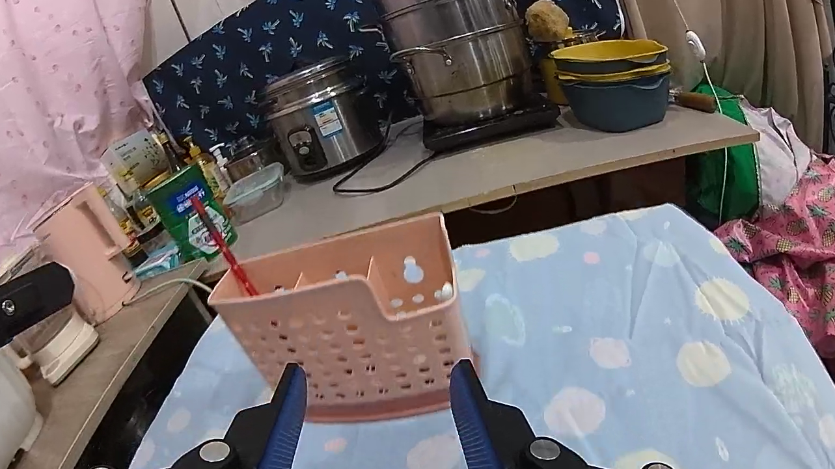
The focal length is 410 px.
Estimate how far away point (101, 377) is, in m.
0.479
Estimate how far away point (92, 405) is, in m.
0.424
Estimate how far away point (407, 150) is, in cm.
88.4
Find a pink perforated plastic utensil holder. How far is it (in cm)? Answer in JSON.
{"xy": [351, 308], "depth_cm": 26.7}
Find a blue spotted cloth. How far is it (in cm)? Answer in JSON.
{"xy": [207, 93], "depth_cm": 109.9}
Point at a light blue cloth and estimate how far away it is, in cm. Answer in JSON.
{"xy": [634, 343], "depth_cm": 28.9}
